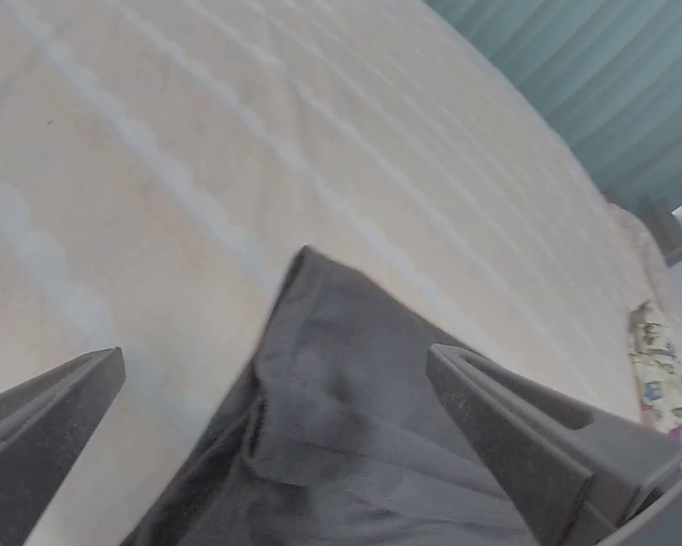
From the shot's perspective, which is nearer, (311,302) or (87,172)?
(87,172)

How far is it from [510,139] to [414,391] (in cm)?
60.3

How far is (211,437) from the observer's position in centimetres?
12.3

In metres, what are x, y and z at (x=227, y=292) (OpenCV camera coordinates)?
(-0.053, 0.010, 0.151)

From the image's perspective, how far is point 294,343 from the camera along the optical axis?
0.163 meters

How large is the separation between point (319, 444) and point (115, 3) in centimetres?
32.9

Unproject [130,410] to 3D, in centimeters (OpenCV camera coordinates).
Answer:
(-7.6, 5.7, 10.8)

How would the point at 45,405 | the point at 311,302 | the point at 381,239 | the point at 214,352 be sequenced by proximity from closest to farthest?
1. the point at 45,405
2. the point at 214,352
3. the point at 311,302
4. the point at 381,239

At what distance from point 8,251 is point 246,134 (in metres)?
0.152

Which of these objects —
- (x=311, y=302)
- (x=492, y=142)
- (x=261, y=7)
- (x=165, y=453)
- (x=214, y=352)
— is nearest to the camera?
(x=165, y=453)

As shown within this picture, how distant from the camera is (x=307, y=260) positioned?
0.184 meters

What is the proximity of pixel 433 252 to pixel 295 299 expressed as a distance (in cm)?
14.2

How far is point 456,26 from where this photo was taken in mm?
1216

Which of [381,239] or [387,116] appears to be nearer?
[381,239]

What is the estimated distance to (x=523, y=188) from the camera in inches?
19.51

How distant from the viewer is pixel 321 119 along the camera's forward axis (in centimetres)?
24.8

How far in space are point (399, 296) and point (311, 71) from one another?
0.219m

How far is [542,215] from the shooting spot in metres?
0.498

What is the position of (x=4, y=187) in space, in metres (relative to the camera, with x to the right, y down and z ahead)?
(-0.145, -0.029, 0.092)

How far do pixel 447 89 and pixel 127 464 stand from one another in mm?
608

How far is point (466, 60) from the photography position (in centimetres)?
74.0

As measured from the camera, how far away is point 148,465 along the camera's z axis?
105 millimetres
